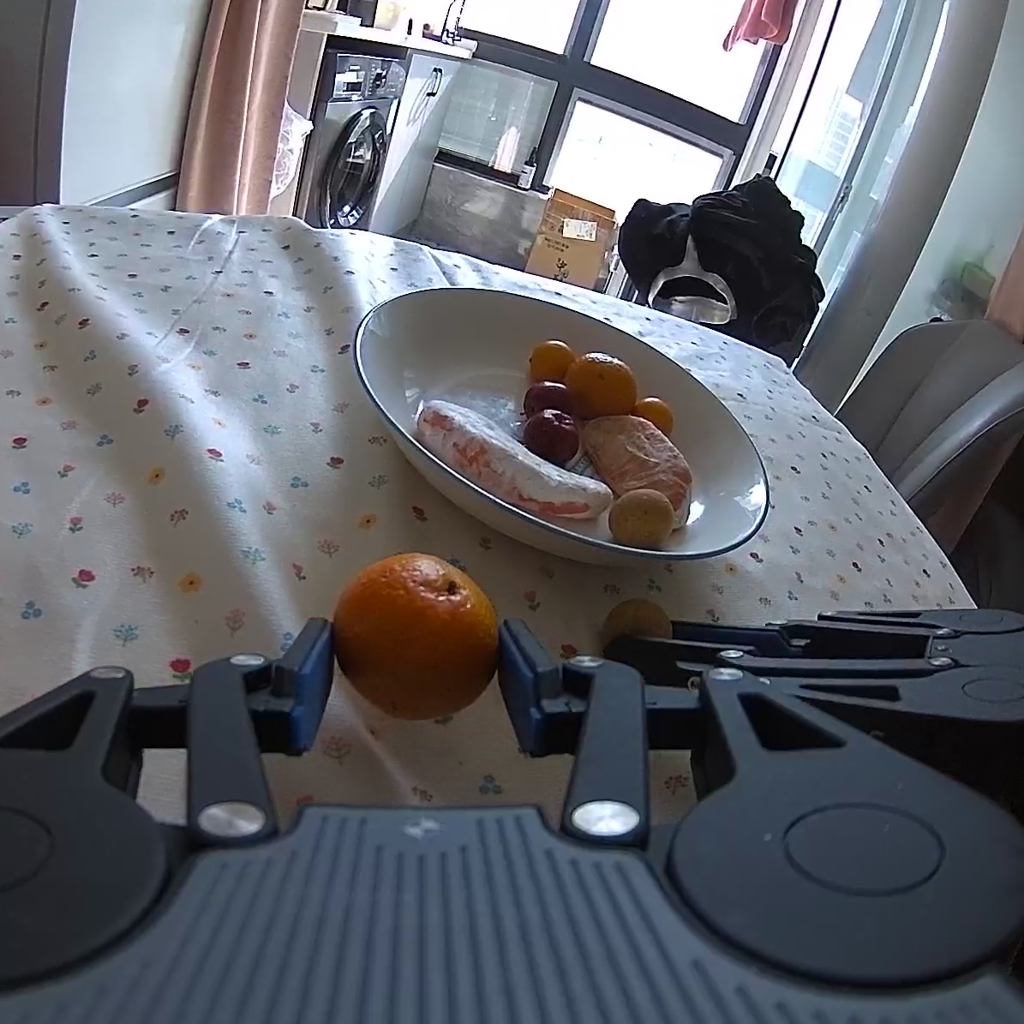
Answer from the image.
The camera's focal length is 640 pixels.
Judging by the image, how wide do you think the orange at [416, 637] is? 39mm.
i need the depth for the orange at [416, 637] 134mm.
